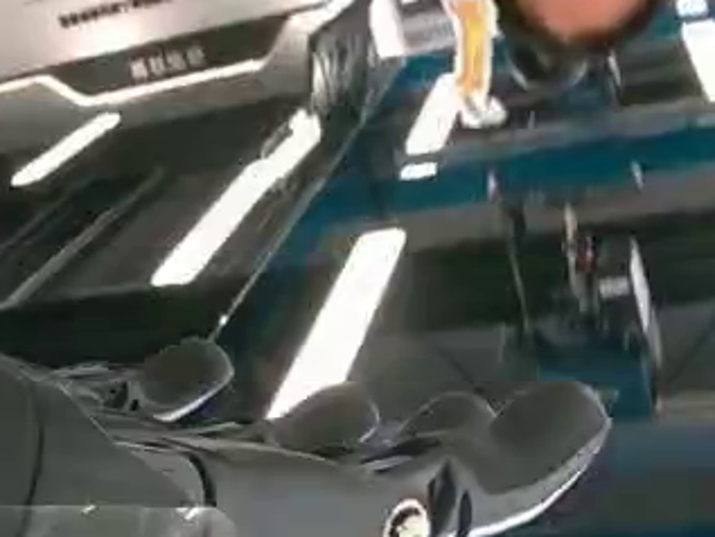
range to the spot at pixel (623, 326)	2.15 m.
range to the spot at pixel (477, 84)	2.00 m.
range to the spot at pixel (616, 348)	2.19 m.
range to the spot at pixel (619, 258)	2.16 m.
